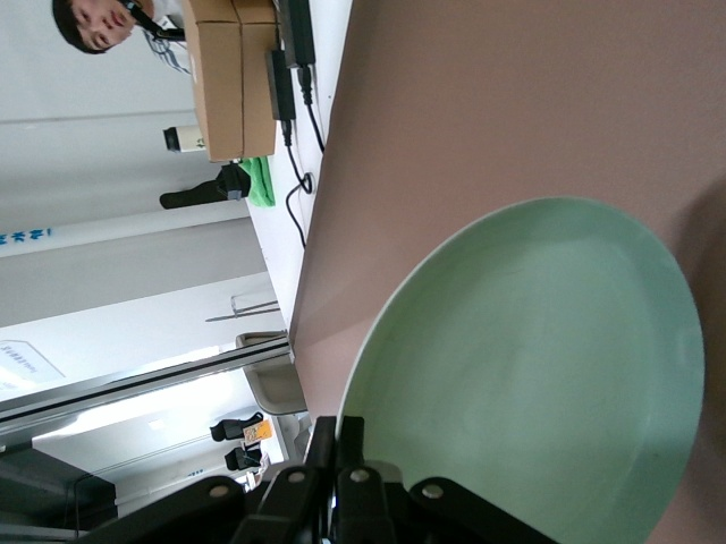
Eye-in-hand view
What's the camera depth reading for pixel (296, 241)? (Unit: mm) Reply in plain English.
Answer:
Depth: 870 mm.
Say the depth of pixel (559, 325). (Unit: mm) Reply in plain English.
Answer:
I'd say 177 mm.
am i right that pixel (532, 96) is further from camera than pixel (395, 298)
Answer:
Yep
